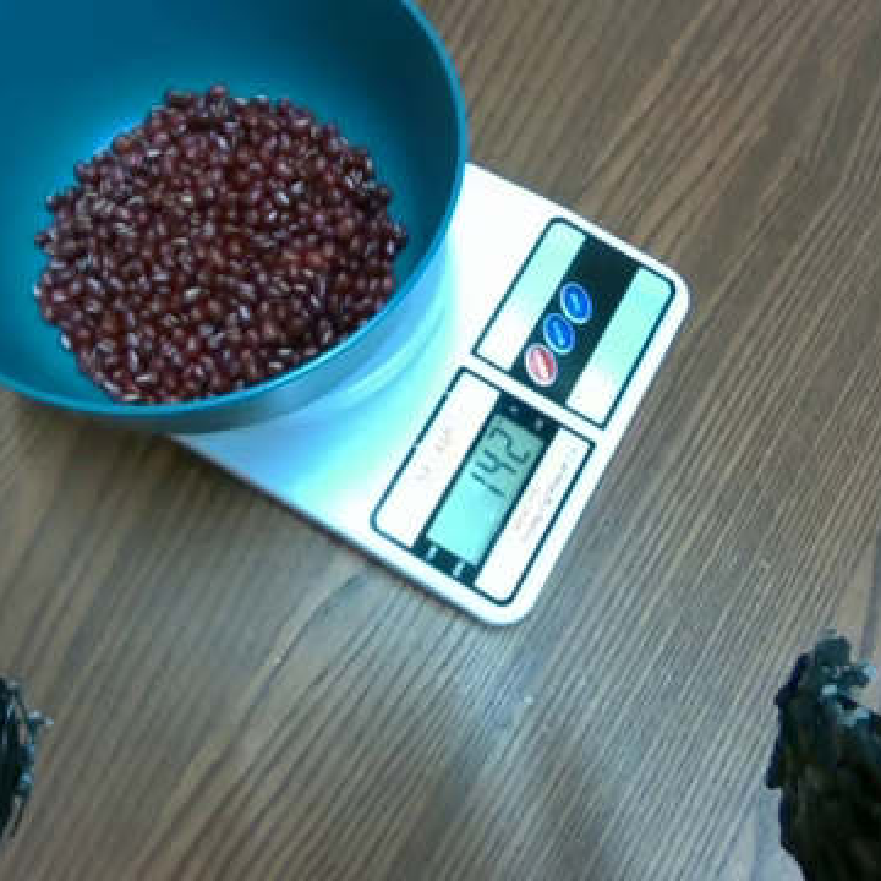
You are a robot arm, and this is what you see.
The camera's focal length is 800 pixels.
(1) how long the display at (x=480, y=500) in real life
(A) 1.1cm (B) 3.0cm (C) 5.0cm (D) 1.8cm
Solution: (C) 5.0cm
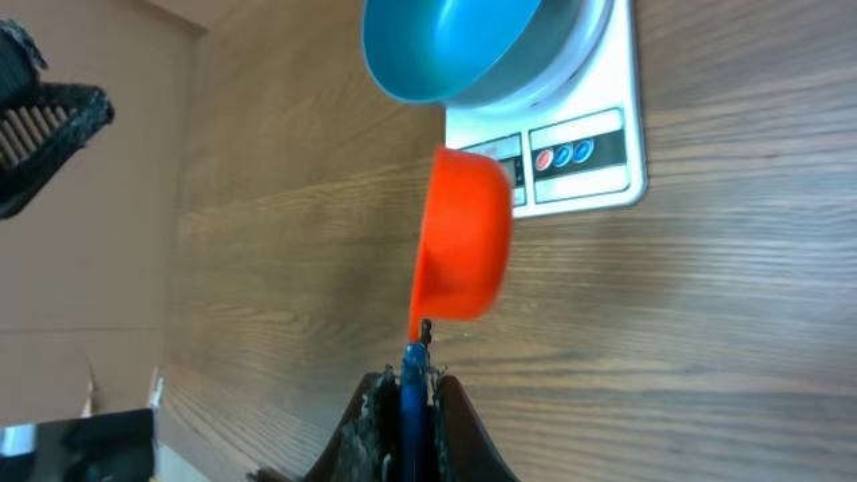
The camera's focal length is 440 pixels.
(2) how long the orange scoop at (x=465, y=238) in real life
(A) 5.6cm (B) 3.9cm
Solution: (A) 5.6cm
